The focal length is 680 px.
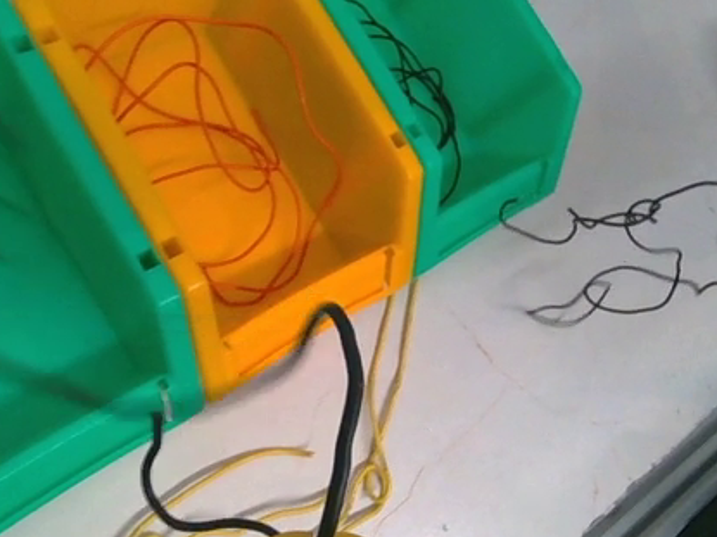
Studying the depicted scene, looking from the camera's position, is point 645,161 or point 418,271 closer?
point 418,271

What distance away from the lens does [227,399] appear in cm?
31.0

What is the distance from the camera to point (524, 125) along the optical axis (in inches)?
15.35

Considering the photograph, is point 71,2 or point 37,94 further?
point 71,2

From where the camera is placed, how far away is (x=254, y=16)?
32.3cm

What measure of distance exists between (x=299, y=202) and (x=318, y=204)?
0.011m

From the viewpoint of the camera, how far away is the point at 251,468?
0.306 m

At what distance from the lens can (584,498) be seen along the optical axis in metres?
0.389

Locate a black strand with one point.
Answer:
(349, 404)

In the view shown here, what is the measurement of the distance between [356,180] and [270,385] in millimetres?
105

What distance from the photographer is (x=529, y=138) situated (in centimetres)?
39.2

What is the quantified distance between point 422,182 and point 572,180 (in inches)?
7.67

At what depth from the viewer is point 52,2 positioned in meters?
0.263

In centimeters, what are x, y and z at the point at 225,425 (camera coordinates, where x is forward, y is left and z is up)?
(30.6, 6.1, -7.3)

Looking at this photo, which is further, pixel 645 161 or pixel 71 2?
pixel 645 161

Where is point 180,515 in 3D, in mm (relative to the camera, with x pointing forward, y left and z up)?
(285, 78, -108)

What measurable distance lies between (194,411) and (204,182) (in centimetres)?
12.0

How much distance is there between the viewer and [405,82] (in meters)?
0.409
